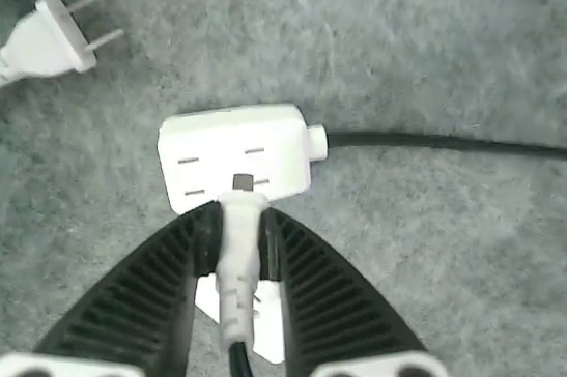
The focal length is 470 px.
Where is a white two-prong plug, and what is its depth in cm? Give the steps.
Position in the image: (47, 46)
Opposite edges: (35, 4), (50, 77)
Size in pixels = √((50 − 35)² + (77 − 4)²) = 75 px
Physical size ≈ 2.3 cm
Distance from the camera = focal length × physical size ÷ size in pixels = 470 × 2.3 ÷ 75 = 14.4 cm
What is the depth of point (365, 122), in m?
0.17
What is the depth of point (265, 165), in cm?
15.8
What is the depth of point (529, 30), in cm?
16.2
